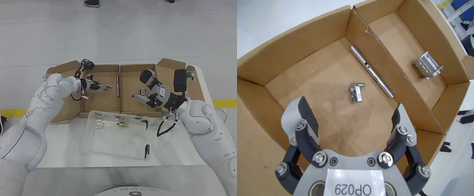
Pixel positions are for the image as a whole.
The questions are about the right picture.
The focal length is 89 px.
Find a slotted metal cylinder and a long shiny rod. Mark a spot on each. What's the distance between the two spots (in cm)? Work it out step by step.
Slotted metal cylinder: pixel (427, 66), depth: about 21.8 cm
Long shiny rod: pixel (371, 71), depth: about 20.3 cm
Difference in the image plane: about 15.1 cm
Depth difference = 21.8 - 20.3 = 1.5 cm
Distance = sqrt(difference in the image plane^2 + depth difference^2) = sqrt(15.1^2 + 1.5^2) = 15.2 cm
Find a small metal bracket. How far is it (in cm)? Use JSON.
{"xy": [356, 92], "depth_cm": 17.3}
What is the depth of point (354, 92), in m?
0.179
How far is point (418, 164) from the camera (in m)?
0.064
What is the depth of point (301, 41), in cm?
13.9
